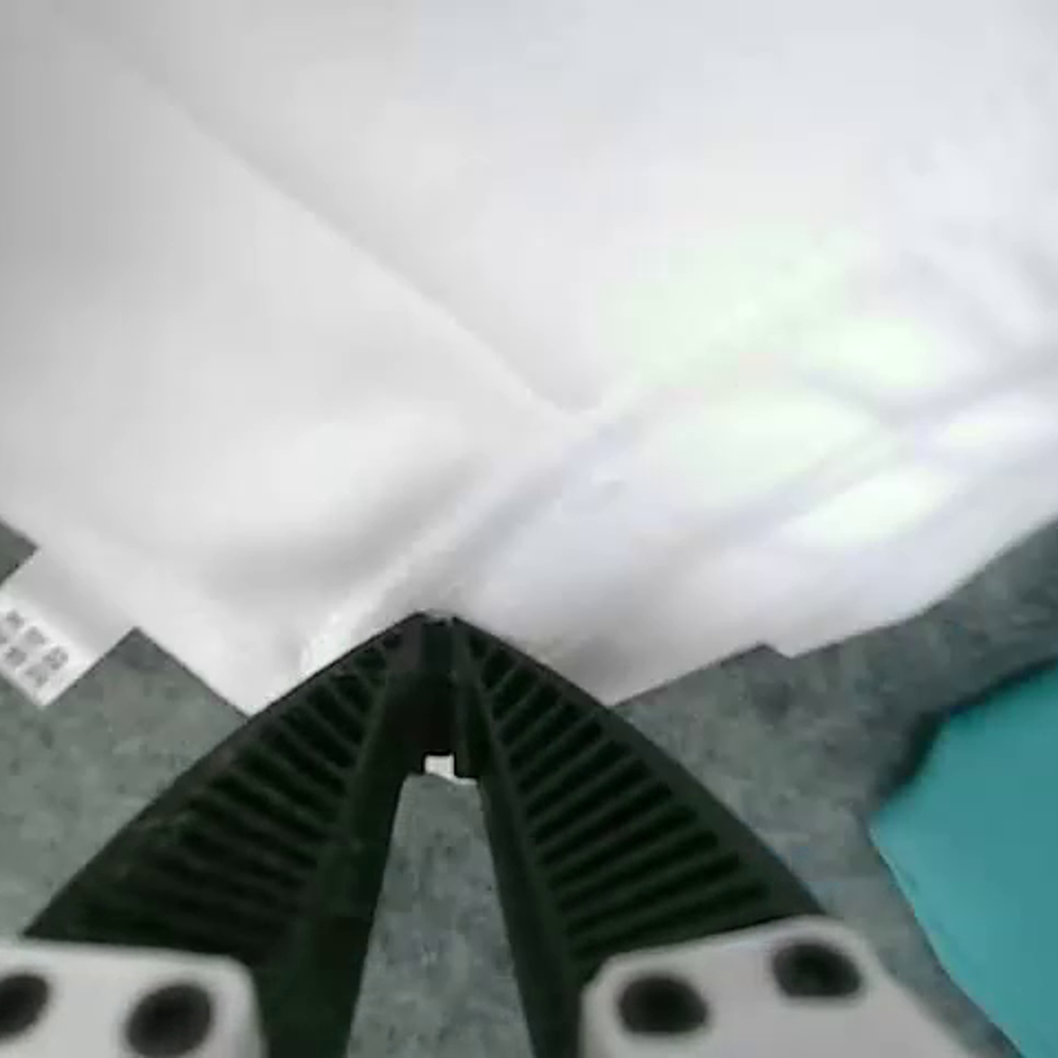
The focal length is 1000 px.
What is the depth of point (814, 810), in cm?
16.2
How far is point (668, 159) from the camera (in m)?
0.115
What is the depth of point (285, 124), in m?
0.116
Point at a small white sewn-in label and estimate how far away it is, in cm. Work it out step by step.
Pixel: (23, 640)
Edges: (0, 586), (84, 670)
Apparent size = sqrt((84 - 0)^2 + (670 - 586)^2) = 119 px
Physical size: about 1.8 cm
Depth = focal length * physical size / apparent size = 1000 * 1.8 / 119 = 15.1 cm
